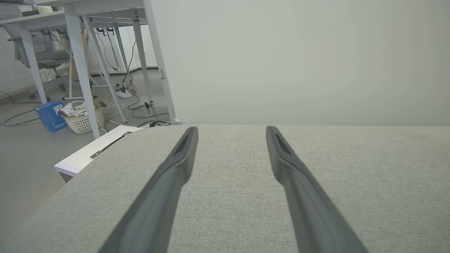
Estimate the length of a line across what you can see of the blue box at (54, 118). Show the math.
True span ≈ 23.1 cm
Opposite edges: (47, 102), (59, 130)
Span in the image = √((59 − 47)² + (130 − 102)²) = 30 px
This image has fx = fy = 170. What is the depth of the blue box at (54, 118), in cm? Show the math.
Distance from the camera = focal length × true span ÷ span in the image = 170 × 23.1 ÷ 30 = 130.9 cm
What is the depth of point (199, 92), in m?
0.674
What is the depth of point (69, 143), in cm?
118.3
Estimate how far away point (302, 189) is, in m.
0.066
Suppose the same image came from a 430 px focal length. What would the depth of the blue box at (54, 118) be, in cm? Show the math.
Distance from the camera = focal length × true span ÷ span in the image = 430 × 23.1 ÷ 30 = 331.1 cm
